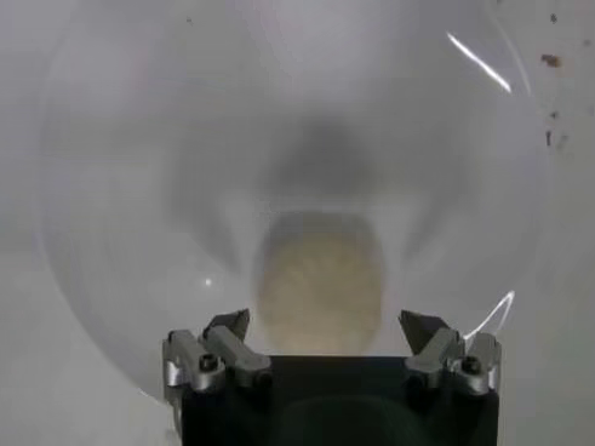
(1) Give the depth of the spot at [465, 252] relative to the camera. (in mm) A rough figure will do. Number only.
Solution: 275
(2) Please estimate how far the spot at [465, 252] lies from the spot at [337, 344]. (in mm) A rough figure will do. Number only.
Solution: 110
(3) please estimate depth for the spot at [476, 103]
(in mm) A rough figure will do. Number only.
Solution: 259
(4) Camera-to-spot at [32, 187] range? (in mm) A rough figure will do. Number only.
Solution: 250
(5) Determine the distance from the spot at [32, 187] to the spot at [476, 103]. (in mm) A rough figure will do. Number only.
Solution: 290
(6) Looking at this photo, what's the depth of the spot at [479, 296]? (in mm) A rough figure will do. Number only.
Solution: 277
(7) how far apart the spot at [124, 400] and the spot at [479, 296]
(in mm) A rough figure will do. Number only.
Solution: 251
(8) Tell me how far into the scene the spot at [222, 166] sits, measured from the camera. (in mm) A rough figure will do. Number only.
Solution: 258
